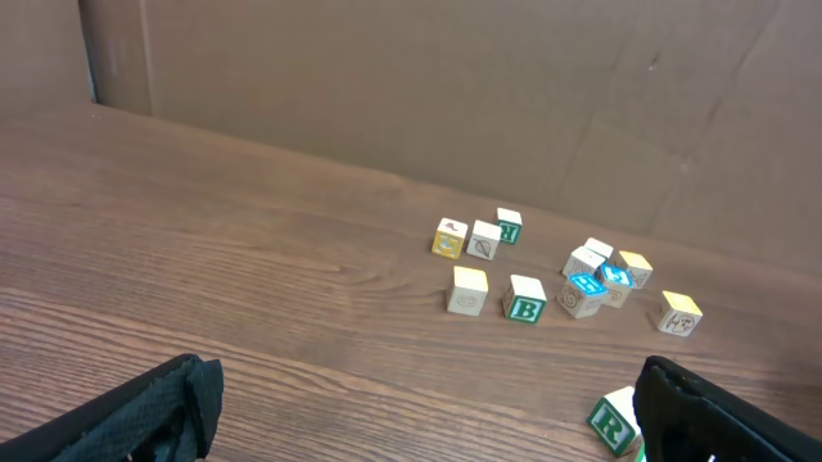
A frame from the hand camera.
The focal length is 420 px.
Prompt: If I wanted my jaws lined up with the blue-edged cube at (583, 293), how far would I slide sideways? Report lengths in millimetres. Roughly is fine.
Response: About 166 millimetres right, I think.

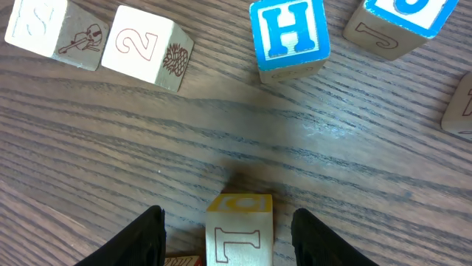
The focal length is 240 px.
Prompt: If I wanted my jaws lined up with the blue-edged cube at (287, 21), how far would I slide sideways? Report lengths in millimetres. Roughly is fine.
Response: About 23 millimetres right, I think.

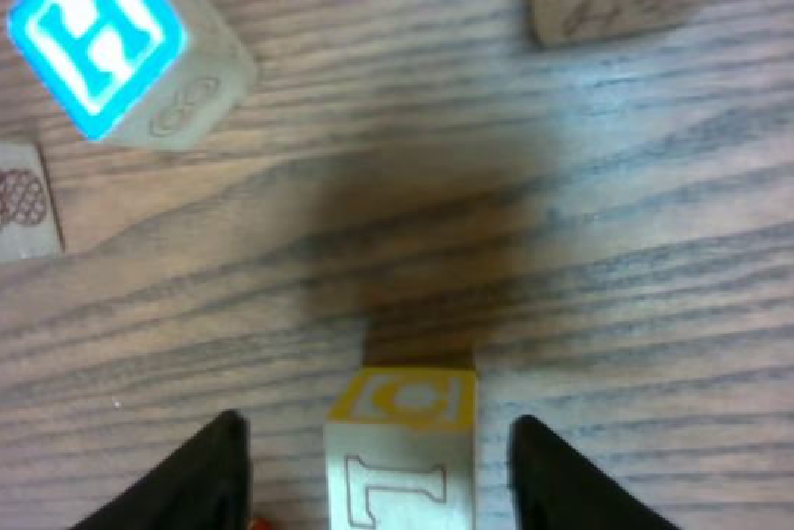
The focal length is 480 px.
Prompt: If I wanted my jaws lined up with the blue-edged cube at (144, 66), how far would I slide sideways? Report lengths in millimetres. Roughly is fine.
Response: About 47 millimetres left, I think.

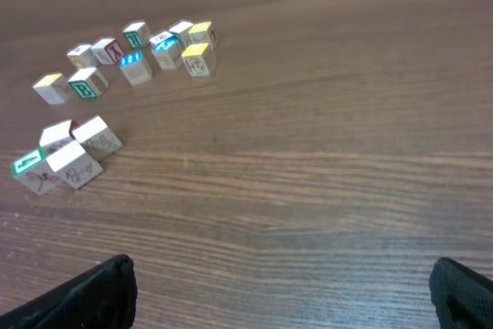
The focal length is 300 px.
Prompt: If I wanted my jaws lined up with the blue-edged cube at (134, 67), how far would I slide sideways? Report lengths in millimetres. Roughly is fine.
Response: About 212 millimetres left, I think.

